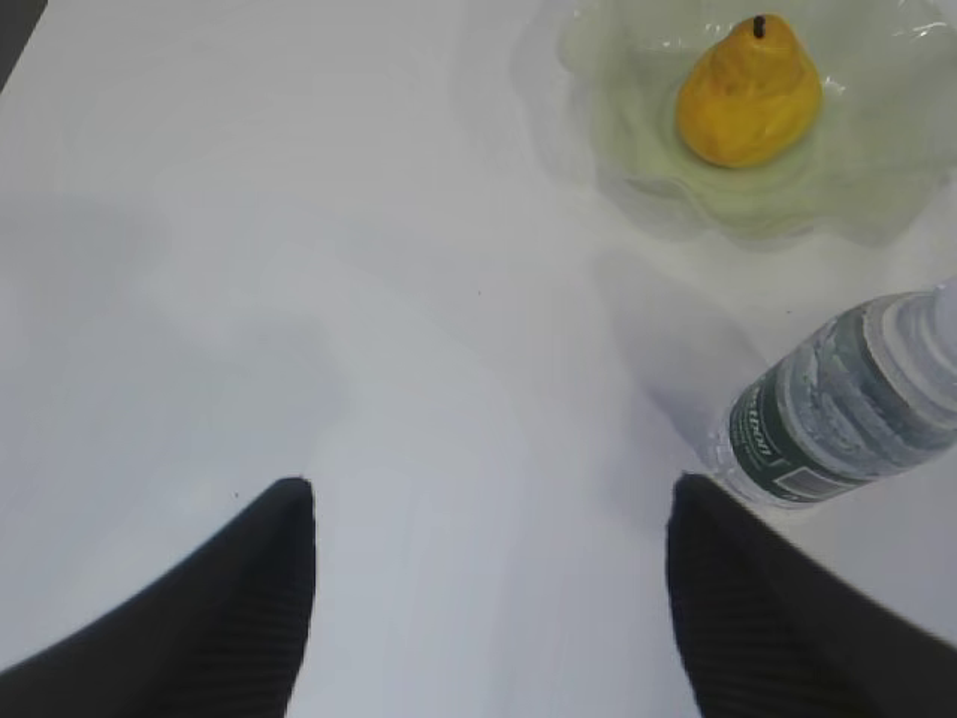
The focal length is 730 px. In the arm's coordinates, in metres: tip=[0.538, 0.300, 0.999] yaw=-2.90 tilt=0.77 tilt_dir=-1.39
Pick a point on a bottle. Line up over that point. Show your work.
Bottle: at (856, 407)
Spot straight below the gripper: (453, 603)
Gap right in the image: about 0.130 m
Gap up in the image: about 0.059 m
Image right, in the arm's axes = (cos(yaw), sin(yaw)) = (cos(-2.90), sin(-2.90)) = (-0.971, -0.239)
Image up, in the arm's axes = (-sin(yaw), cos(yaw)) = (0.239, -0.971)
Move = gap right * image right + gap up * image up = 0.130 * (-0.971, -0.239) + 0.059 * (0.239, -0.971) = (-0.112, -0.088) m
Target = tip + move = (0.538, 0.300) + (-0.112, -0.088) = (0.426, 0.212) m
Distance to move = sqrt((-0.112)^2 + (-0.088)^2) = 0.142 m
Already lined up (within 0.02 m)? 0.142 >= 0.02, so no
